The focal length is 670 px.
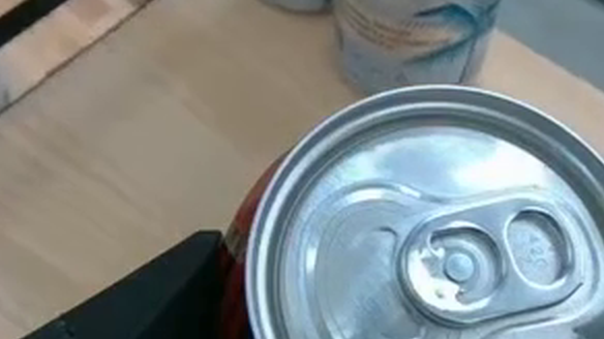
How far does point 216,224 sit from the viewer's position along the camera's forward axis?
229 millimetres

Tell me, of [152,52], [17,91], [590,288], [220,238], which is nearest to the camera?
[590,288]

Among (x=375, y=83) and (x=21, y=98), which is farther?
(x=21, y=98)

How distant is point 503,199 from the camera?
86mm

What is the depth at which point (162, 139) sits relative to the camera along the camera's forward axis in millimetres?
246

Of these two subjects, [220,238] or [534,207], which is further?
[220,238]

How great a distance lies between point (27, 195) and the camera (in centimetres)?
23.7

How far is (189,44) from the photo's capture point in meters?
0.266

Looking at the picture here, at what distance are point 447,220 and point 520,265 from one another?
0.011 metres

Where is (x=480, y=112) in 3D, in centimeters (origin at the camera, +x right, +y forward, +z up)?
(2.5, 9.3, 0.8)

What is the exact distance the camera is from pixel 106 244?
227 millimetres

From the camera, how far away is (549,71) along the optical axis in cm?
25.2

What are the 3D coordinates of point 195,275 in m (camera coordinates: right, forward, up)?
(-0.014, 0.091, -0.014)

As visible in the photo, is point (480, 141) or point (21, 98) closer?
point (480, 141)

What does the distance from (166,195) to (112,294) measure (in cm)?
15.2

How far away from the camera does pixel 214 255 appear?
10.0 centimetres

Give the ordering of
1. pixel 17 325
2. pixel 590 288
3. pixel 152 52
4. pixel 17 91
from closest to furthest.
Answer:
pixel 590 288, pixel 17 325, pixel 152 52, pixel 17 91

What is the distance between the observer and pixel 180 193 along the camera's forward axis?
0.770ft

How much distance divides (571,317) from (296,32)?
0.660 feet

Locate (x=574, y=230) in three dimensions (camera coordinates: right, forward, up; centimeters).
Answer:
(3.6, 8.5, -0.8)
